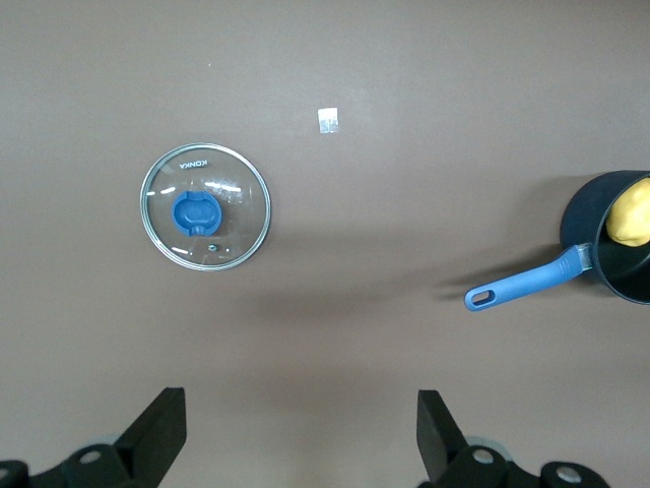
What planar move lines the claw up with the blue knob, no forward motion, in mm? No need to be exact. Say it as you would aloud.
one hundred fifty-one millimetres left / eighty-two millimetres up
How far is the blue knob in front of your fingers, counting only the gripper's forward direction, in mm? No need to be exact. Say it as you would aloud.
three hundred twenty millimetres
